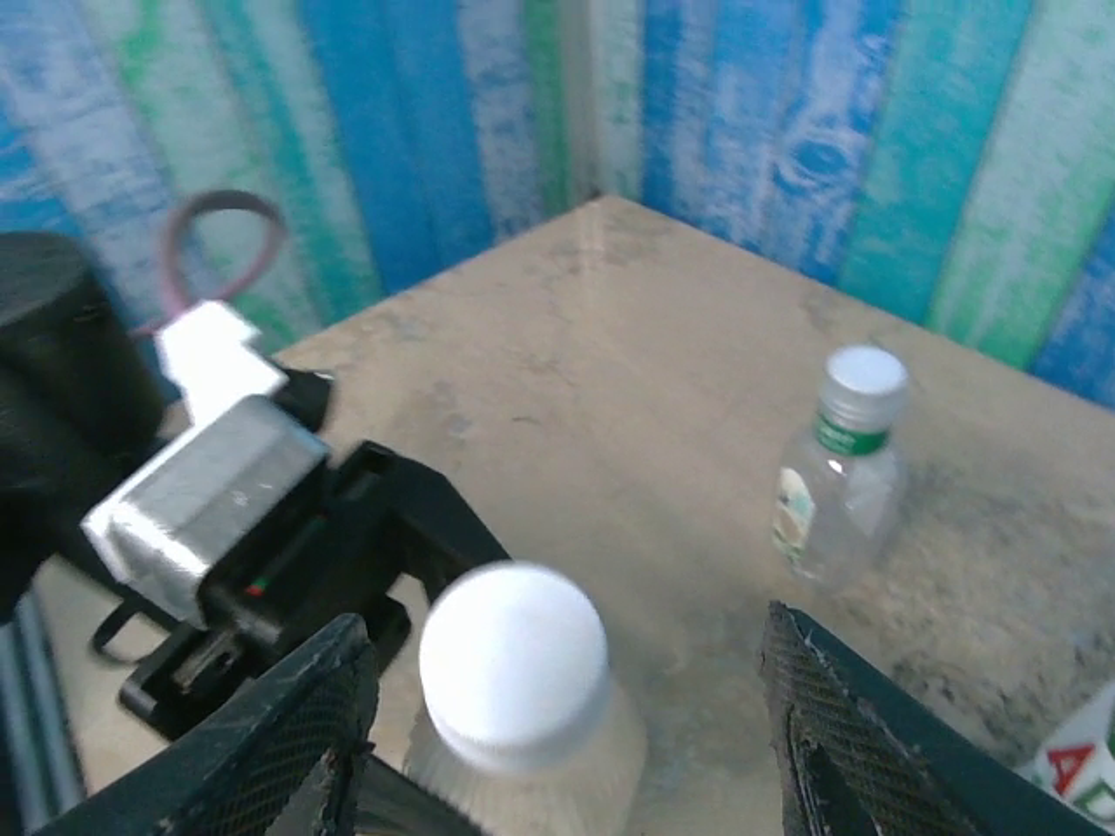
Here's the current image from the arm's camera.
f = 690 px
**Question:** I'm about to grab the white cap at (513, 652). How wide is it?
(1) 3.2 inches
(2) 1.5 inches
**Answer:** 2

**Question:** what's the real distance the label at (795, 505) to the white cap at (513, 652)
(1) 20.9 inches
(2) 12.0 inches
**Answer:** 2

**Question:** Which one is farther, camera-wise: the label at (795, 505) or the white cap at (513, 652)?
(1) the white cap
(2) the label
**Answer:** 2

